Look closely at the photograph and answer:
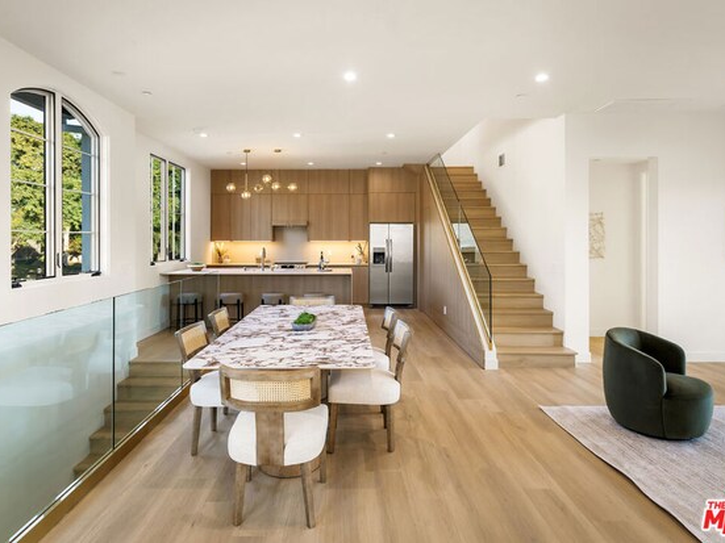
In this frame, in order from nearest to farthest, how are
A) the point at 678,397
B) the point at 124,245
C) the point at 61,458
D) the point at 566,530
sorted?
1. the point at 566,530
2. the point at 61,458
3. the point at 678,397
4. the point at 124,245

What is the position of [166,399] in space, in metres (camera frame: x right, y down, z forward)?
(-1.81, 1.17, 3.89)

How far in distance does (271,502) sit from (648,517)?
2069 mm

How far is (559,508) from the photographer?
249cm

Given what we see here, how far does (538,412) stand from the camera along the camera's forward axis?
13.0 feet

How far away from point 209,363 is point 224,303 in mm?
5362

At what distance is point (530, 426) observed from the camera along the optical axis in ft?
12.0

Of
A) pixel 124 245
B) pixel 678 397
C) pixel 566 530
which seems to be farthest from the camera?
pixel 124 245

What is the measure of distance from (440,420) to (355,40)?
3.23 metres

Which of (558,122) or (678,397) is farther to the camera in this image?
(558,122)

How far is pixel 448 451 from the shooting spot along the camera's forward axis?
3.16 metres

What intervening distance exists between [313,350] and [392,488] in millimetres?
965

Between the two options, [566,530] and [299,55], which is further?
[299,55]

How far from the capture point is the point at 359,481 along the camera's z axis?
272cm

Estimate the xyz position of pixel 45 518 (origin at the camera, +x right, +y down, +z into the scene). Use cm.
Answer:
(-163, 127, 215)

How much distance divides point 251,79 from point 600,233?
18.6 feet

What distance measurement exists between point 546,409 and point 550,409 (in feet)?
0.11

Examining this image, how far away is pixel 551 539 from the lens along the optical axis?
2.22 metres

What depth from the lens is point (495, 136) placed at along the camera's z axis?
797cm

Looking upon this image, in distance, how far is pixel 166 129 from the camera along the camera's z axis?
20.6 feet

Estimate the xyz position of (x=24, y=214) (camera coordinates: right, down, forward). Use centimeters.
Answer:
(-321, -54, 394)

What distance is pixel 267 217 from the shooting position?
10043 millimetres
